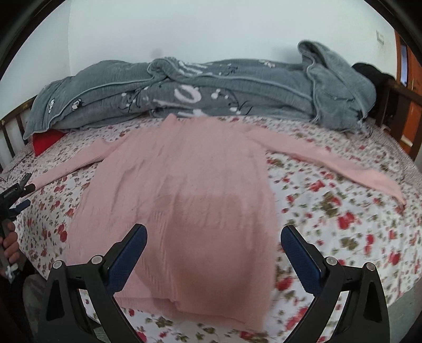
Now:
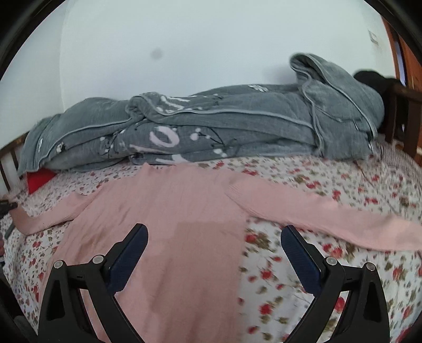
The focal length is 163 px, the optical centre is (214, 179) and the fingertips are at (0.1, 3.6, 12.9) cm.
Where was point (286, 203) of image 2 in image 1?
[290, 145]
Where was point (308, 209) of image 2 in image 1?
[306, 150]
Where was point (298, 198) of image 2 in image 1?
[298, 144]
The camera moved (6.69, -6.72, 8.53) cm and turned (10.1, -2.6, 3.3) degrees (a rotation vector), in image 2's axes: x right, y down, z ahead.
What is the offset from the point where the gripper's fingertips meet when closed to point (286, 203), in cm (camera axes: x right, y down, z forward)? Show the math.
Same point in image 1: (290, 145)
Lens distortion: too large to triangulate
Estimated depth ≈ 25.1 cm
Right of the camera ≈ 12.1 cm
Down from the camera ≈ 3.9 cm
Offset = (right, down, depth) − fingertips = (12.1, 3.9, 25.1) − (0.1, 3.6, 12.9) = (12.0, 0.3, 12.2) cm
Between the fingers? no
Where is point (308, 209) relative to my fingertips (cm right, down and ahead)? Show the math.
Same point in image 1: (306, 150)
Lens distortion: too large to triangulate
Estimated depth ≈ 22.5 cm
Right of the camera ≈ 15.1 cm
Down from the camera ≈ 4.7 cm
Offset = (right, down, depth) − fingertips = (15.1, 4.7, 22.5) − (0.1, 3.6, 12.9) = (15.0, 1.1, 9.6) cm
Between the fingers? no
